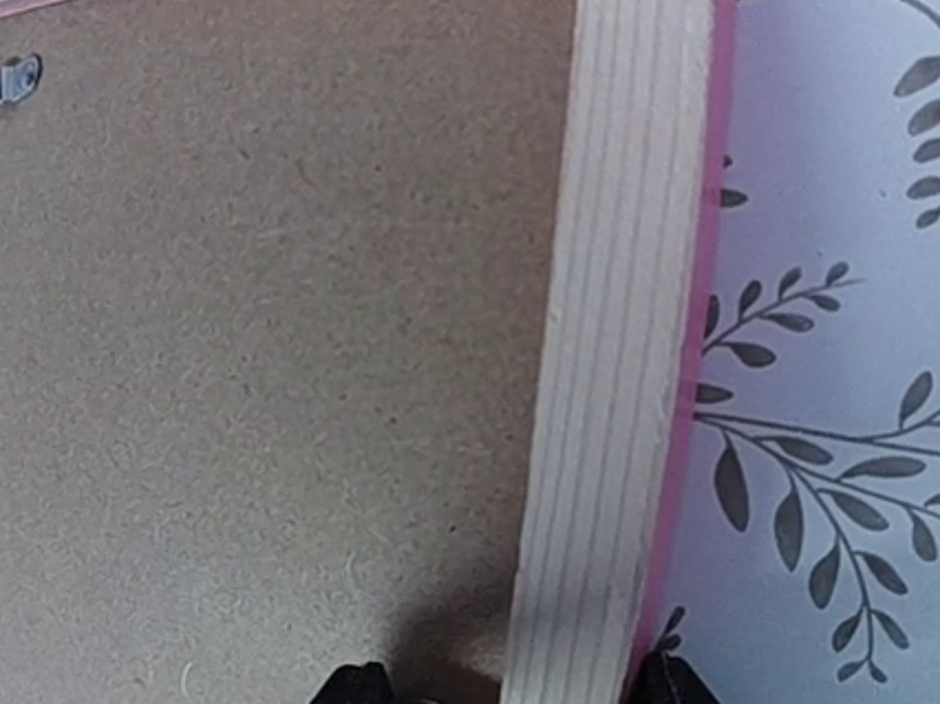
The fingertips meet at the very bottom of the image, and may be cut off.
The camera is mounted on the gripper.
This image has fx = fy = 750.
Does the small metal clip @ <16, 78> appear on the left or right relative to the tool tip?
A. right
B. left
B. left
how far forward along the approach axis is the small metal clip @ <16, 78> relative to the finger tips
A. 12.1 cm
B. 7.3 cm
B. 7.3 cm
